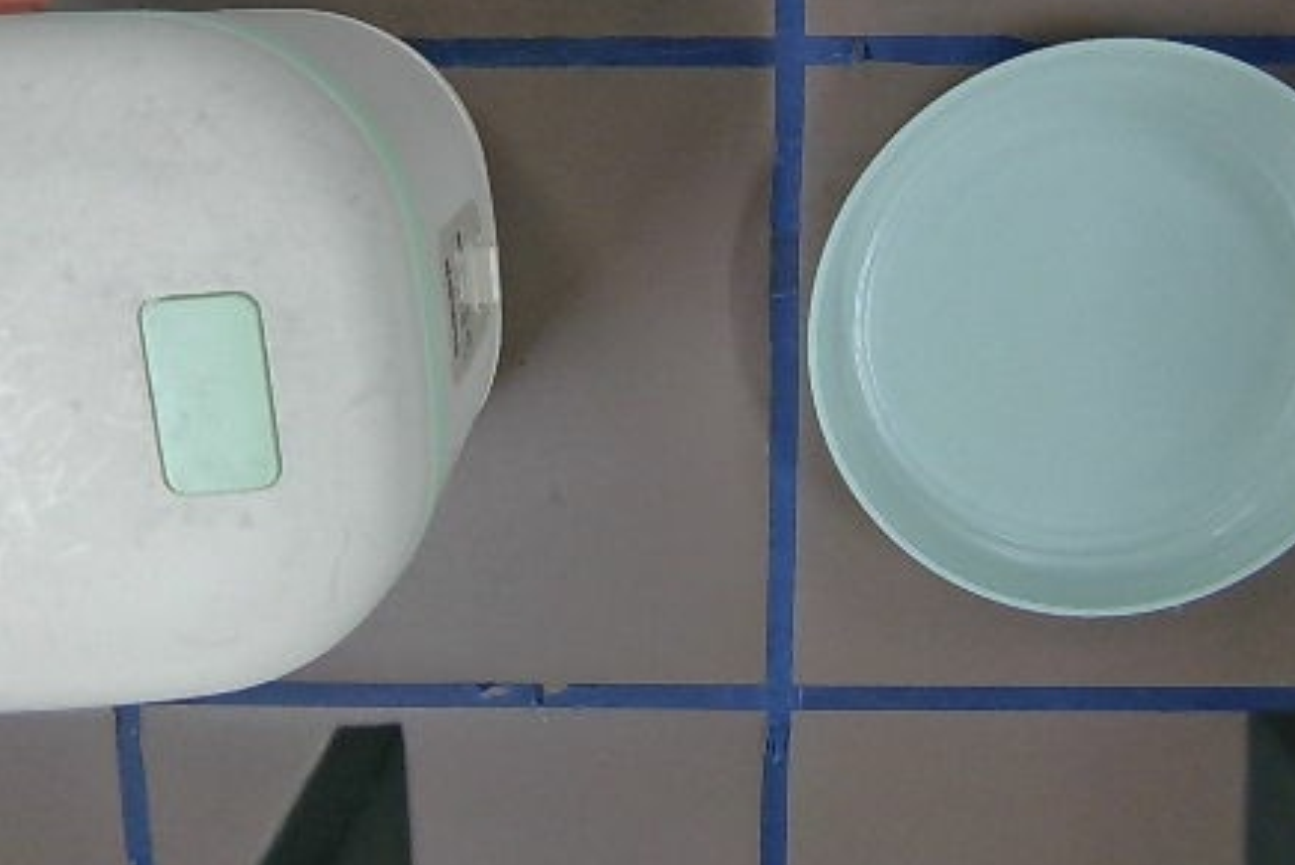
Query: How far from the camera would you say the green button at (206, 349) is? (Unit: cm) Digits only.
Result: 30.1
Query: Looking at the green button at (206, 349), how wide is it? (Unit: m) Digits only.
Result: 0.025
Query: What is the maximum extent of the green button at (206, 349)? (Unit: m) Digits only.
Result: 0.045
